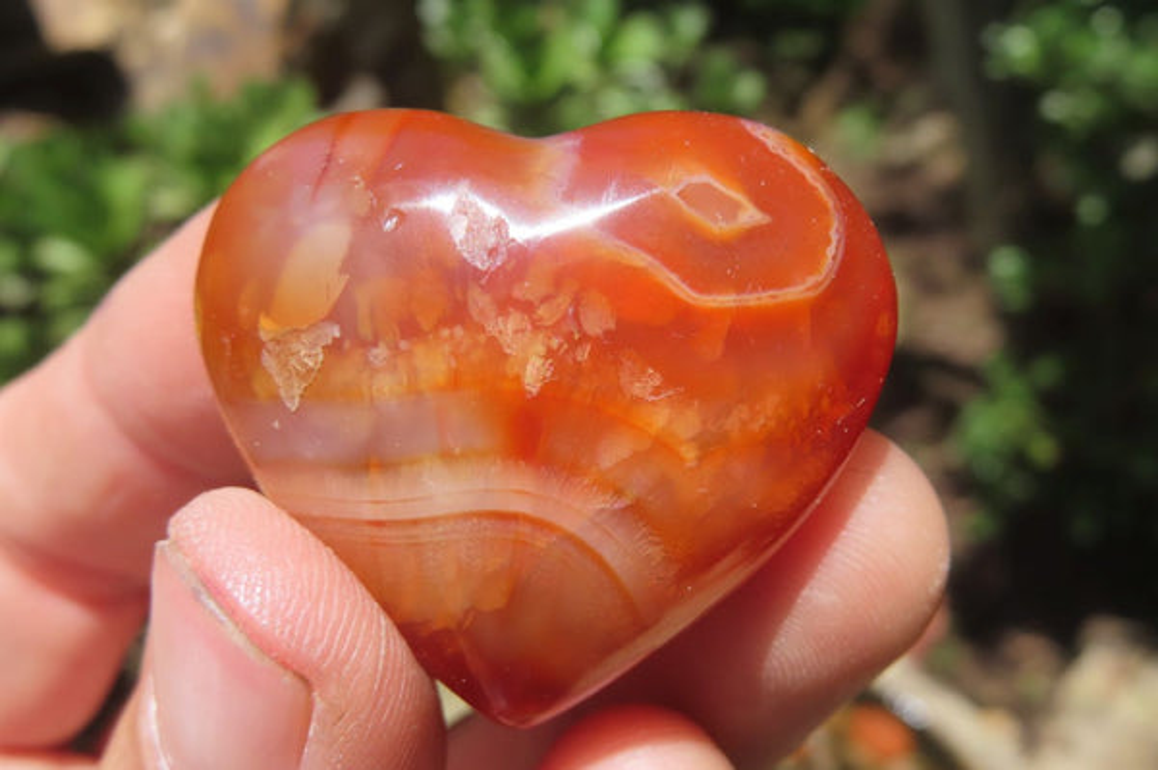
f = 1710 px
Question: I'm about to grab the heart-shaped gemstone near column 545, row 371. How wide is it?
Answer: 0.043 metres

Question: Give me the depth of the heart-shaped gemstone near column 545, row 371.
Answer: 0.107 metres

